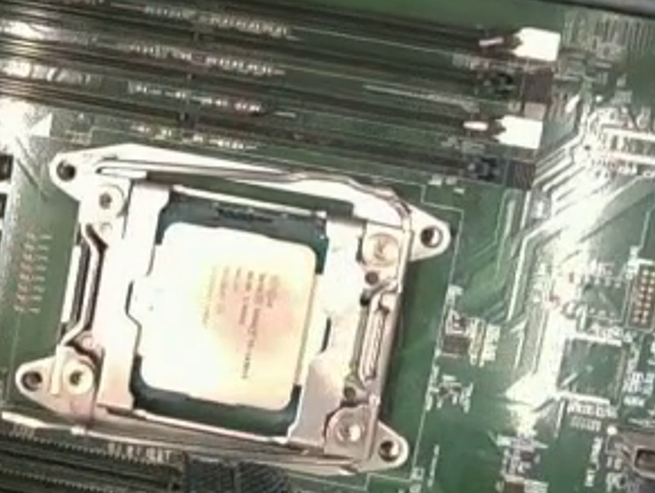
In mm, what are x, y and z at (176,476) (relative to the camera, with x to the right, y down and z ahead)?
(-39, 60, 235)

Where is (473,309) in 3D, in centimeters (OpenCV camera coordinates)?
(3.6, 1.6, 23.9)

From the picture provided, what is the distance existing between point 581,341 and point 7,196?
0.15m

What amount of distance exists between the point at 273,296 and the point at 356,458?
0.154 ft

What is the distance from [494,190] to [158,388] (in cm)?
9.9

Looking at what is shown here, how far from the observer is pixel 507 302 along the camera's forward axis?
0.786 ft

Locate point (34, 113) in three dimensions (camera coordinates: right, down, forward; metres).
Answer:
(-0.076, -0.034, 0.222)

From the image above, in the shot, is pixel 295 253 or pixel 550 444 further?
pixel 550 444

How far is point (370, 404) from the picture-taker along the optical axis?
0.23 metres

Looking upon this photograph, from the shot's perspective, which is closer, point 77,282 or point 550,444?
point 77,282

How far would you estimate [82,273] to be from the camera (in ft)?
0.73

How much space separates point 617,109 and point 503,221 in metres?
0.04

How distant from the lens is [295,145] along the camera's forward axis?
22.8 cm

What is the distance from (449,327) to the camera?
0.785 ft

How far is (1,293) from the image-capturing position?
22.8 cm

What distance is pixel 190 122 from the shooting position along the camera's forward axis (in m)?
0.23

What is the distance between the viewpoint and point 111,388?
0.23 metres

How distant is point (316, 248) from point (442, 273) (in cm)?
3.4

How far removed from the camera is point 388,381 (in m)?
0.24

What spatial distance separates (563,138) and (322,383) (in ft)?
0.28
